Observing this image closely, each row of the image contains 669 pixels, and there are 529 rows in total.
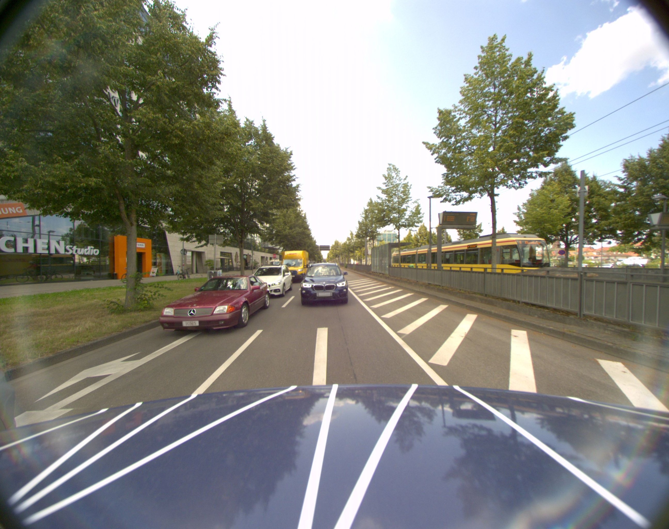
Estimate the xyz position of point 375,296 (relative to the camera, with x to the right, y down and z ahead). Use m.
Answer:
(1.97, 1.45, 11.53)

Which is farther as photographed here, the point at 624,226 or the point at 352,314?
the point at 624,226

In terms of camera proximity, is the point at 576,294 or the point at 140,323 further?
the point at 140,323

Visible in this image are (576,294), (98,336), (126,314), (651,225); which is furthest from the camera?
(651,225)

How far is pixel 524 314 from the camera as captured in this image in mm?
5875

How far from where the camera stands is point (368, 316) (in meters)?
7.36

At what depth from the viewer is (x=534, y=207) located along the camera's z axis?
17881 mm

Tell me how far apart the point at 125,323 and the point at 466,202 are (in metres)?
11.7

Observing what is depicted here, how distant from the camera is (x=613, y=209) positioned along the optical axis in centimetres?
2193

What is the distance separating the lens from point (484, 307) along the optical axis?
23.9 ft

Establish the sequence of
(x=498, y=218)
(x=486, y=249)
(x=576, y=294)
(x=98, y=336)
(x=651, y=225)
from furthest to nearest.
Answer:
1. (x=486, y=249)
2. (x=651, y=225)
3. (x=498, y=218)
4. (x=98, y=336)
5. (x=576, y=294)

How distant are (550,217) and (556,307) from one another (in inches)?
685

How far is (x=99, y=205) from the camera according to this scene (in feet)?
20.7

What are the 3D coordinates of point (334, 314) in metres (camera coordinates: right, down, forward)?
(-0.05, 1.57, 7.72)

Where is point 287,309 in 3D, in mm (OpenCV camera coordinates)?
(-1867, 1607, 8996)

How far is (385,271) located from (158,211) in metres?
15.9

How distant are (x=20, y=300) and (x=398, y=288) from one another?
683 inches

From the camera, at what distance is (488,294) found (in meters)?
7.39

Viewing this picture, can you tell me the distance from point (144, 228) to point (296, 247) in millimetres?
30472

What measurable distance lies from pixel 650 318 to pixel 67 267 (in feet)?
191

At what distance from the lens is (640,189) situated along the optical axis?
18.8 metres

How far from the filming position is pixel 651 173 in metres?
18.7

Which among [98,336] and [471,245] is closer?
[98,336]
